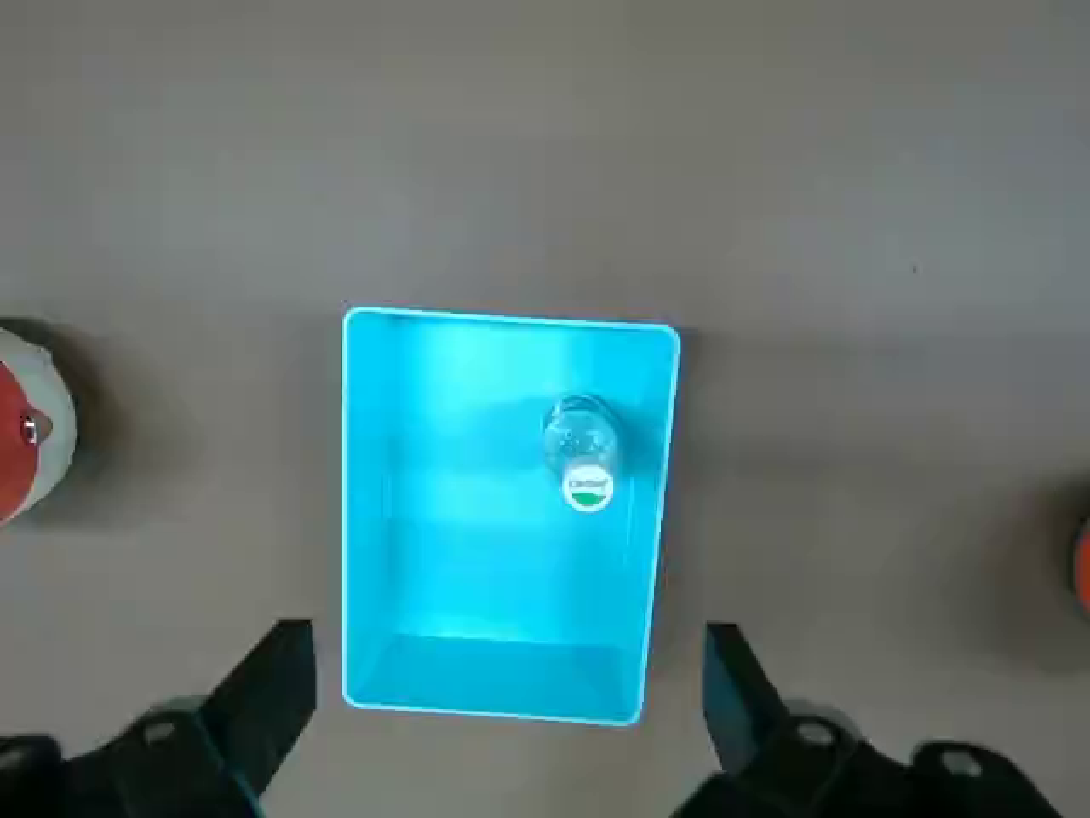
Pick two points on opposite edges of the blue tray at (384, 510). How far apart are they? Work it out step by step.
Actual size ≈ 33.2 cm
Edges: (488, 717), (513, 317)
Size in pixels = √((513 - 488)² + (717 - 317)²) = 401 px
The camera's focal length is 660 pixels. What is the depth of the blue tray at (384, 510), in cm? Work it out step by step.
Distance from the camera = focal length · actual size / size in pixels = 660 · 33.2 / 401 = 54.6 cm
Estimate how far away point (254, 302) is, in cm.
57.0
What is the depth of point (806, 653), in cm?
62.2
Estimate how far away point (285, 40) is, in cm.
53.0
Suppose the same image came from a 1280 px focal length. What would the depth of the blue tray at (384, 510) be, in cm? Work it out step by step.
Distance from the camera = focal length · actual size / size in pixels = 1280 · 33.2 / 401 = 106.0 cm
